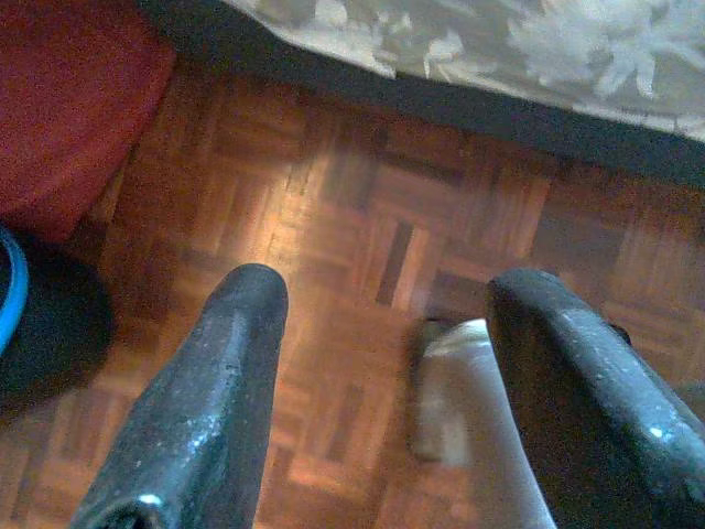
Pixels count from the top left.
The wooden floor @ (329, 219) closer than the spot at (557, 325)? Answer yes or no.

no

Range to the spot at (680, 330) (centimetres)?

65.6 centimetres

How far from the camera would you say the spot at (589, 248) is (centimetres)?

65.9 centimetres

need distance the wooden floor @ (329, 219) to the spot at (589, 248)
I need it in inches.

15.4 inches

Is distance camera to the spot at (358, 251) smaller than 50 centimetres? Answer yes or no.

no

